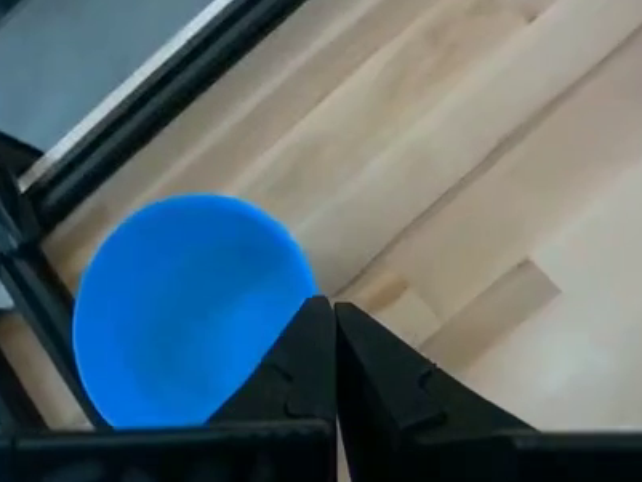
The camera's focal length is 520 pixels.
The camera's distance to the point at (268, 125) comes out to 28.9 cm.
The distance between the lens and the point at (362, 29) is 28.8 cm.
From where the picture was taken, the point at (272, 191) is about 28.4 cm away.
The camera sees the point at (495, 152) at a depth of 26.9 cm.
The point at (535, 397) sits 25.2 cm from the camera.
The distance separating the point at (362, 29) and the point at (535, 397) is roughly 21.1 cm.
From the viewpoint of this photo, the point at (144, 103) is 28.8 cm away.
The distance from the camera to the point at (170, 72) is 28.4 cm.
